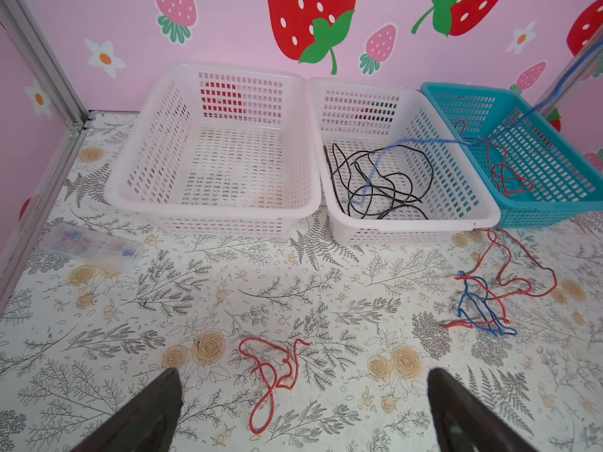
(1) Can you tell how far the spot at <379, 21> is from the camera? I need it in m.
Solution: Estimated at 0.54 m.
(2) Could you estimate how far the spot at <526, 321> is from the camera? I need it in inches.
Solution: It's 15 in away.
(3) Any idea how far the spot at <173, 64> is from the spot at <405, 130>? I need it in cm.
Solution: About 49 cm, straight-line.
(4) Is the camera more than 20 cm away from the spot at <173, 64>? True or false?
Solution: true
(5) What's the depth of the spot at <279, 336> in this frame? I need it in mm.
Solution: Depth: 334 mm.
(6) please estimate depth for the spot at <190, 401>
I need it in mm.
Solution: Looks like 283 mm.
